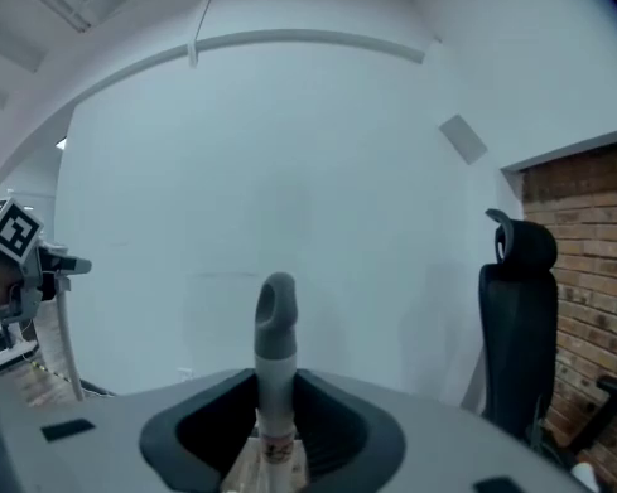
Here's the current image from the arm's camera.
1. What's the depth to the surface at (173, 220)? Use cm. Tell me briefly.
Somewhere near 68.2 cm.
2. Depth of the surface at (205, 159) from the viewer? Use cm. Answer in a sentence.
It's 70.2 cm away.
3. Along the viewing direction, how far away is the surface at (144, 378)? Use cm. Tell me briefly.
Looks like 62.9 cm.
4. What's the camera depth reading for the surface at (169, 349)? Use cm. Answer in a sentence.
I'd estimate 65.8 cm.
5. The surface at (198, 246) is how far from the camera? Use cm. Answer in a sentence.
It's roughly 69.2 cm from the lens.
